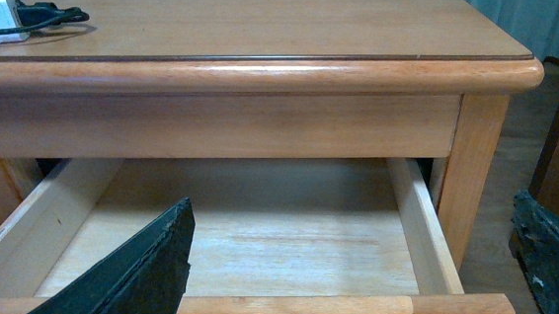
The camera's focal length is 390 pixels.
### Which direction, left or right, aligns the end effector with the spot at [21, 15]? Answer in a sentence.
Horizontally, the spot at [21, 15] is offset from the gripper to the left.

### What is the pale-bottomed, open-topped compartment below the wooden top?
An open drawer

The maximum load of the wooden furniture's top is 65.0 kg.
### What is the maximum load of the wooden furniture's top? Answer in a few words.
65.0 kg

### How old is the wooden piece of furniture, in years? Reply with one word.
Unknown

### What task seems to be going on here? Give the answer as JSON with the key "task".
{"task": "opening or closing a drawer"}

